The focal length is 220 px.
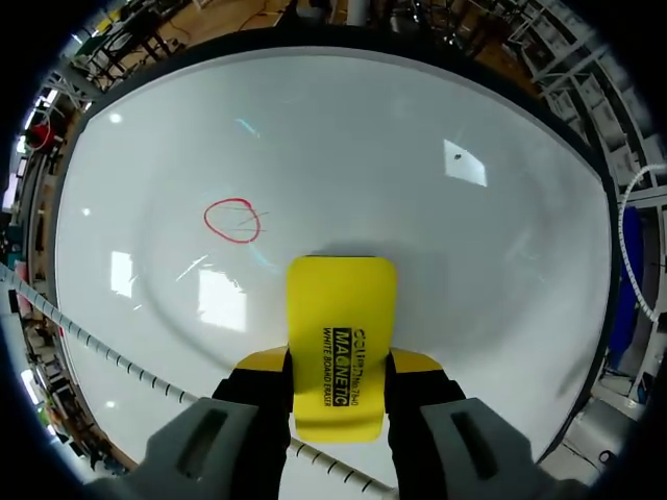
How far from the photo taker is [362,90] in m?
0.122

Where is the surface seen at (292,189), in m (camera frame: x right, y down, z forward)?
(-0.027, -0.038, 0.120)

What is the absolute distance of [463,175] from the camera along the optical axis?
0.124 metres

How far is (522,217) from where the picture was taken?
12.5 cm

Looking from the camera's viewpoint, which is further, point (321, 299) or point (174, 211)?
point (174, 211)

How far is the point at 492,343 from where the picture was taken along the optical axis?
0.124 m

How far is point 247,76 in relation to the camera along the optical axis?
119mm

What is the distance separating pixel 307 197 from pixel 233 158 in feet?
0.188

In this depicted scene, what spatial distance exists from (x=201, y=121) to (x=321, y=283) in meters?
0.151

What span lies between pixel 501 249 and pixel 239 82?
0.234 m

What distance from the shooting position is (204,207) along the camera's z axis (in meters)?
0.119

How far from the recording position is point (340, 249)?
0.397 ft

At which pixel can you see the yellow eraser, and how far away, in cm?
(342, 339), 8.5 cm

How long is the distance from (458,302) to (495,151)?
0.120 m

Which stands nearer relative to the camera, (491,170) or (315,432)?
(315,432)

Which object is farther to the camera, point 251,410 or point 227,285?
point 227,285

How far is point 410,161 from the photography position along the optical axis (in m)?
0.122

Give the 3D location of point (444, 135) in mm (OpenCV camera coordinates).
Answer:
(73, -83, 123)
